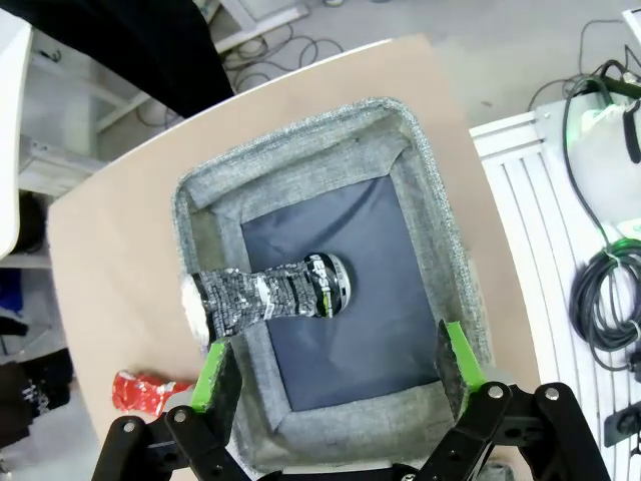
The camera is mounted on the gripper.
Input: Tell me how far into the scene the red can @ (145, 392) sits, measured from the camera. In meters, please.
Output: The depth is 0.360 meters.
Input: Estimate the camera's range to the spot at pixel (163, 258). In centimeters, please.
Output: Close to 40.1 centimeters.
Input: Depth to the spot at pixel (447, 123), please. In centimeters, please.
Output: About 33.2 centimeters.
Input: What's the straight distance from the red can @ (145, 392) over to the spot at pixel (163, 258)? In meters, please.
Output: ~0.160 meters
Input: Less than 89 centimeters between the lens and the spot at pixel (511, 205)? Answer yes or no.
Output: Yes
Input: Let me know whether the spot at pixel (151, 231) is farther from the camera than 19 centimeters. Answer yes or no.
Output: Yes
